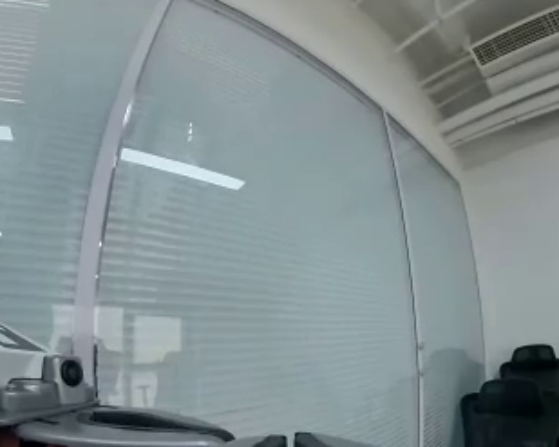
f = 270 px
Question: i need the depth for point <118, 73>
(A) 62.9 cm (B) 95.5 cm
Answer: A

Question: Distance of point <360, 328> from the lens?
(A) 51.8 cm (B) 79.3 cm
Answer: B

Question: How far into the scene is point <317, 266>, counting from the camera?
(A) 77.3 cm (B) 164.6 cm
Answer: A

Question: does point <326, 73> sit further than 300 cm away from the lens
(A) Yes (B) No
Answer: B

